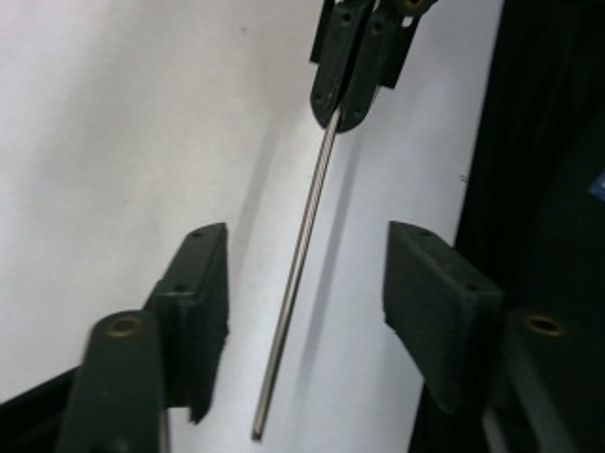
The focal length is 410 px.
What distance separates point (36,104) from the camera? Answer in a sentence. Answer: Point (36,104) sits 18.0 cm from the camera.
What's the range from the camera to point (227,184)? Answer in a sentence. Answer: The range from the camera to point (227,184) is 18.1 cm.
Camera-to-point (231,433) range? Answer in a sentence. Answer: Relative to the camera, point (231,433) sits at a depth of 16.5 cm.
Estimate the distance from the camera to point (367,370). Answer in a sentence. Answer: From where the picture was taken, point (367,370) is about 17.3 cm away.
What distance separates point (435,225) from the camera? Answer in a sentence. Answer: The scene depth at point (435,225) is 18.5 cm.
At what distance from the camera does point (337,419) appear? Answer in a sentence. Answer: In this image, the depth of point (337,419) is roughly 16.9 cm.
